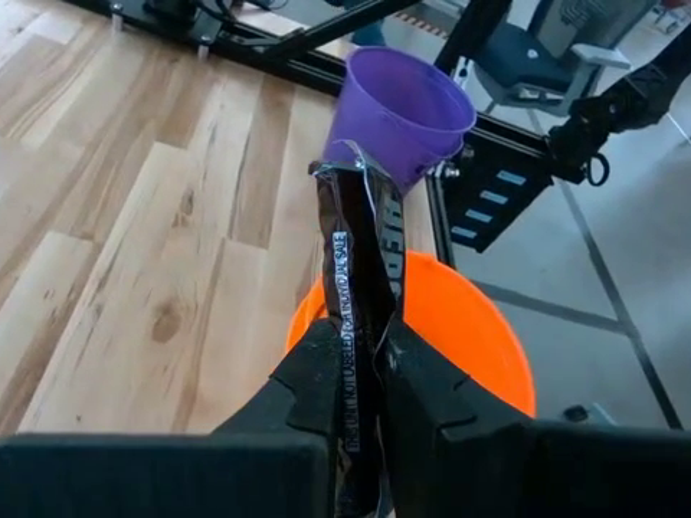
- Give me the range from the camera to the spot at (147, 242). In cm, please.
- 38.4 cm from the camera.
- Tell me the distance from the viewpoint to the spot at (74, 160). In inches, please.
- That's 16.0 in.
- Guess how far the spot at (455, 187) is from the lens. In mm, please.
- I'd estimate 756 mm.
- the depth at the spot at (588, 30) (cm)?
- 210.8 cm or so.
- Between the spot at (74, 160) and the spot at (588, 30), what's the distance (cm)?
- approx 232.8 cm
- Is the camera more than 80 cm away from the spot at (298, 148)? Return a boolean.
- false
